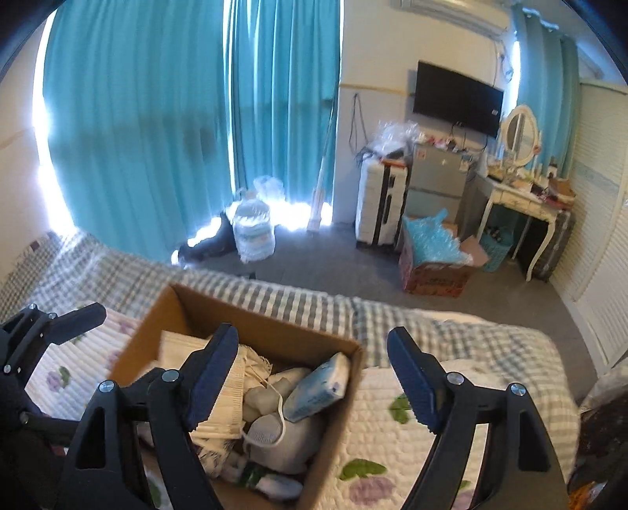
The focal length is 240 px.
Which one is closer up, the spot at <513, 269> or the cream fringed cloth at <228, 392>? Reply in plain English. the cream fringed cloth at <228, 392>
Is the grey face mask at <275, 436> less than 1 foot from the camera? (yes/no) yes
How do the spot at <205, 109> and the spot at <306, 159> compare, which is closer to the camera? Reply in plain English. Looks like the spot at <205, 109>.
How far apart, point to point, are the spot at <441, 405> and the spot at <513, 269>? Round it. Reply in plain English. approx 7 feet
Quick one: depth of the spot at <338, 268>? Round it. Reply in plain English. About 5 feet.
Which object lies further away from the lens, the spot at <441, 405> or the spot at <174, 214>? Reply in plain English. The spot at <174, 214> is deeper.
